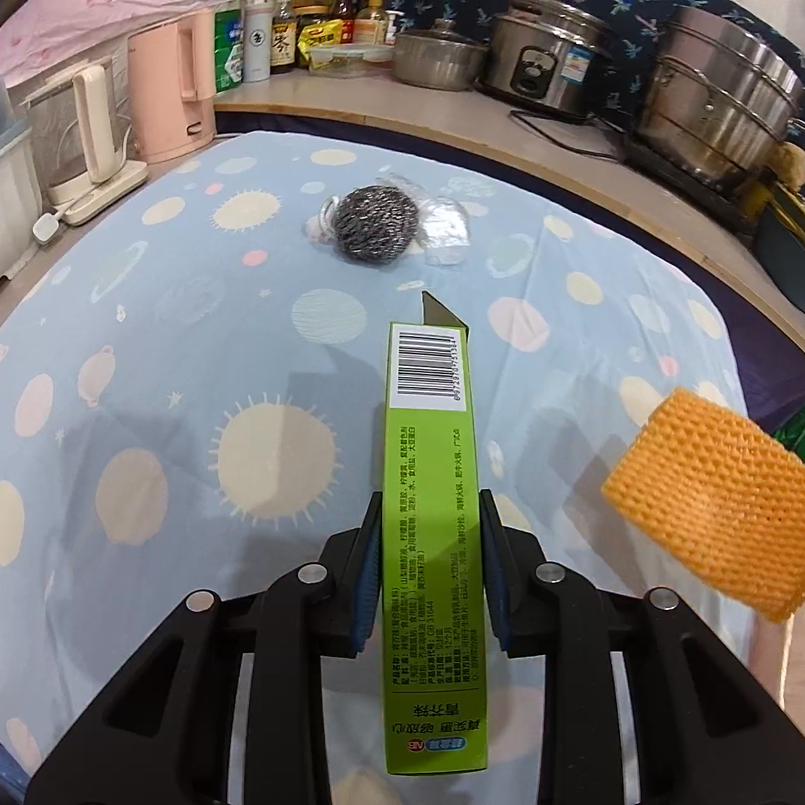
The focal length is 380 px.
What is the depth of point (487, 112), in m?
0.483
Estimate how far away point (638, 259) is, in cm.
34.9
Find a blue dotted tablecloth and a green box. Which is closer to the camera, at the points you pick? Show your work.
Blue dotted tablecloth: pixel (120, 347), depth ≈ 18.5 cm
Green box: pixel (433, 496), depth ≈ 10.5 cm
Comparison: 10.5 < 18.5
Closer: green box
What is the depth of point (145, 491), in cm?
14.8
